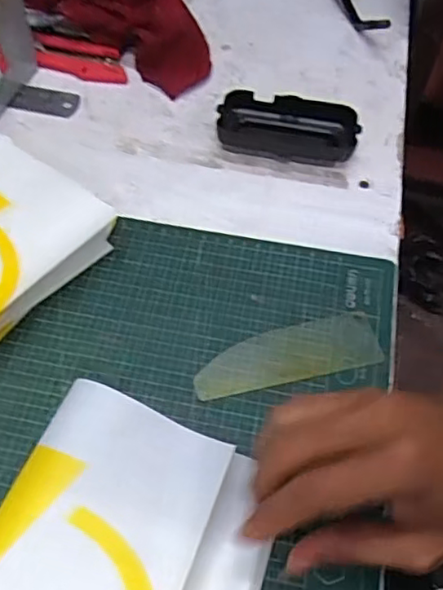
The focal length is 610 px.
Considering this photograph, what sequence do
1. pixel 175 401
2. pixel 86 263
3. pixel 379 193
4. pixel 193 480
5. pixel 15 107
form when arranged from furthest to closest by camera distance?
pixel 15 107
pixel 379 193
pixel 86 263
pixel 175 401
pixel 193 480

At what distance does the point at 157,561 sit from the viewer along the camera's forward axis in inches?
11.20

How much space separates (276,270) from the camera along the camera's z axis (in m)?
0.44

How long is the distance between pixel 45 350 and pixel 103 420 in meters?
0.12

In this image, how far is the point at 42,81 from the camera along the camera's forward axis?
570 millimetres

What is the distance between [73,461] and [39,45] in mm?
437

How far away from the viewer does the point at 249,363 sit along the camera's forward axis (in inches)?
15.68

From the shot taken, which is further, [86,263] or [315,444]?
[86,263]

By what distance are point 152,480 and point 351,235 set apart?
0.26 meters

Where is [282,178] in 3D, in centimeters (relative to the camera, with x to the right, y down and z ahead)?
(5.0, -9.5, 50.3)

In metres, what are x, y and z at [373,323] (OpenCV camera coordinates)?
(0.103, 0.020, 0.415)

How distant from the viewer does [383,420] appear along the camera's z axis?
275 millimetres

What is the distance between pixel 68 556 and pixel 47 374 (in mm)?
140

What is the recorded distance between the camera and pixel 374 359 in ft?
1.31

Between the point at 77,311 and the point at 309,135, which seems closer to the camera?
the point at 77,311

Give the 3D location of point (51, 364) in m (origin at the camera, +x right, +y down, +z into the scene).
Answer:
(-0.111, 0.046, 0.394)

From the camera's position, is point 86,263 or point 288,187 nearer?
point 86,263

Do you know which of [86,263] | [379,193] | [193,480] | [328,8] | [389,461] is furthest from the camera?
[328,8]

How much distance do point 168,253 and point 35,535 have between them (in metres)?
0.23

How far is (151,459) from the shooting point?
0.30 metres

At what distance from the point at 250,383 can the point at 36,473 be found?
0.15 metres

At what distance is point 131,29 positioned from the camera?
0.56 meters

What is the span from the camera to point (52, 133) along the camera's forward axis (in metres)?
0.53
